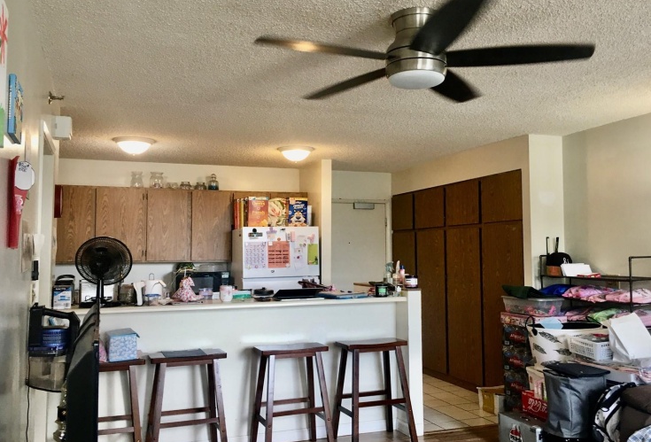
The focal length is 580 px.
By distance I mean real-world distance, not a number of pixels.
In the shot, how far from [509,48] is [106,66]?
209 centimetres

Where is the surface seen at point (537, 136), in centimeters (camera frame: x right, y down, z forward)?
(177, -70, 479)

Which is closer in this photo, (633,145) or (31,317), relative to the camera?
(31,317)

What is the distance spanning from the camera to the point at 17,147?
78.9 inches

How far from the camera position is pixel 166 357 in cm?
350

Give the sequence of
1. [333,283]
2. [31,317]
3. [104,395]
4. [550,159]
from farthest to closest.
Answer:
[333,283]
[550,159]
[104,395]
[31,317]

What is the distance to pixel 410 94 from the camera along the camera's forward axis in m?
3.58

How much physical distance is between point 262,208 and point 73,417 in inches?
187

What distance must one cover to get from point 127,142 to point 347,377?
267 cm

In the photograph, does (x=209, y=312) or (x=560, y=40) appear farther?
(x=209, y=312)

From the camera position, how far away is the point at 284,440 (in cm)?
405

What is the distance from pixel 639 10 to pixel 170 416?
11.3ft

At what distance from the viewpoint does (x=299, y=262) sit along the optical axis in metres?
5.87

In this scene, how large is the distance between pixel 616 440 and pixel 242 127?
3.26 metres

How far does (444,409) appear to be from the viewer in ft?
16.0

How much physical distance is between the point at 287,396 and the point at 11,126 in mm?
2856

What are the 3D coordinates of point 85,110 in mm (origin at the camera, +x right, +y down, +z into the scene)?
(-1659, -766, 4018)

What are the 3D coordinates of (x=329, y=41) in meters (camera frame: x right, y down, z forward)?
(0.02, -0.86, 2.74)

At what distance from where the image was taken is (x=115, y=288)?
4.98 m

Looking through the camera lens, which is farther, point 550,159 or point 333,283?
point 333,283

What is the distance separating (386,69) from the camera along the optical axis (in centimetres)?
254

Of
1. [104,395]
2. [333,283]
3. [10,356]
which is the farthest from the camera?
[333,283]

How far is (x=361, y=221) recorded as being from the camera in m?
7.03
